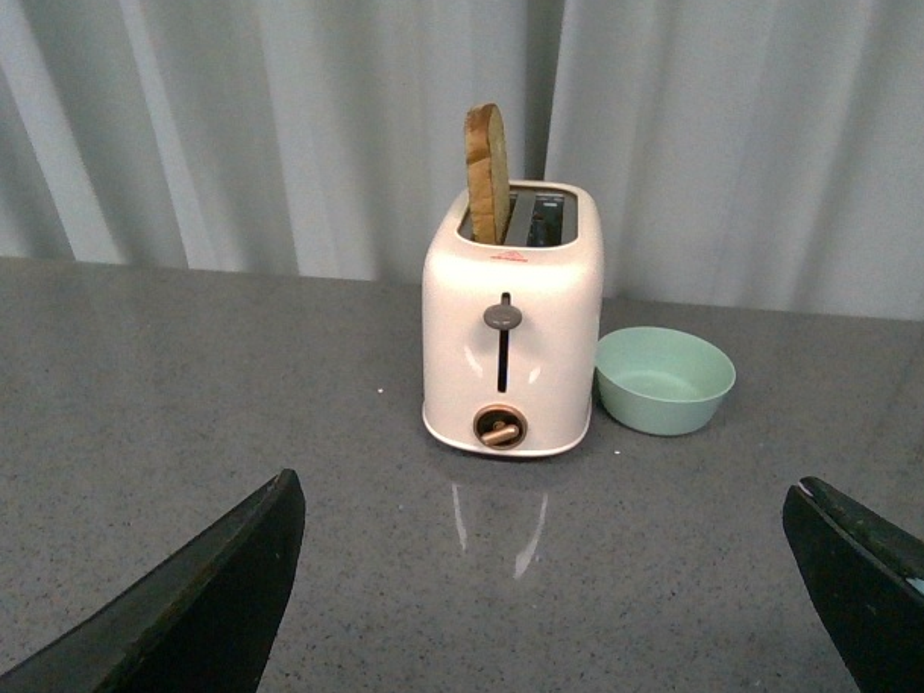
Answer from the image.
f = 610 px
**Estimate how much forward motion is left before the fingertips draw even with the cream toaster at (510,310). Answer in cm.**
26.4 cm

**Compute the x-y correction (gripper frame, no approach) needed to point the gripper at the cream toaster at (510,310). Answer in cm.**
0.7 cm to the right, 8.7 cm down

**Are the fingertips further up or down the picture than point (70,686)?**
up

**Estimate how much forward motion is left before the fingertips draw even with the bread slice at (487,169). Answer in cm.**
34.7 cm

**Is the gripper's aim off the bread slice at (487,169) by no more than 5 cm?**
yes

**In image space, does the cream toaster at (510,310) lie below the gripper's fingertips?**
no

